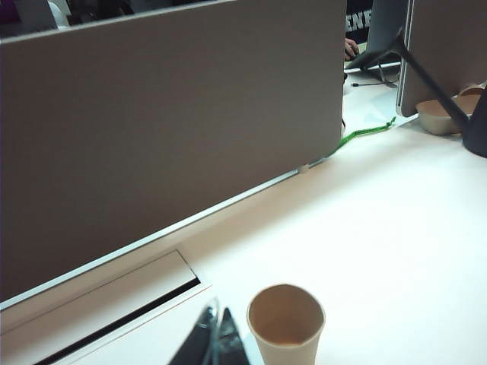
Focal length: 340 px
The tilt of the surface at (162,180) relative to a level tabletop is 87°.
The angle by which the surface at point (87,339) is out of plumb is 90°.
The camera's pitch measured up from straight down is 58°.
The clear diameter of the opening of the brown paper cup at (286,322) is 6.6 cm.
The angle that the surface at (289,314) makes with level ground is 80°.
